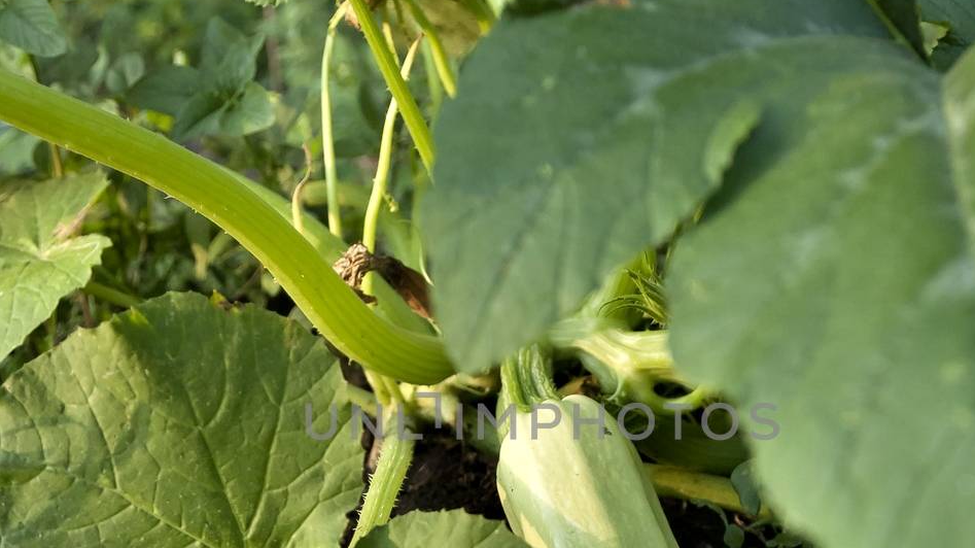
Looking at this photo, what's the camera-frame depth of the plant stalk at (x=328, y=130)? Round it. 41 inches.
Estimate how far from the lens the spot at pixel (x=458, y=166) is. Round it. 27 inches.
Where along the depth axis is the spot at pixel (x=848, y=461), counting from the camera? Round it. 25 inches.
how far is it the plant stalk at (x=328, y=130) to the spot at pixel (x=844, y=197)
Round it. 16 inches.
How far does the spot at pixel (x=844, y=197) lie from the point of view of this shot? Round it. 26 inches.
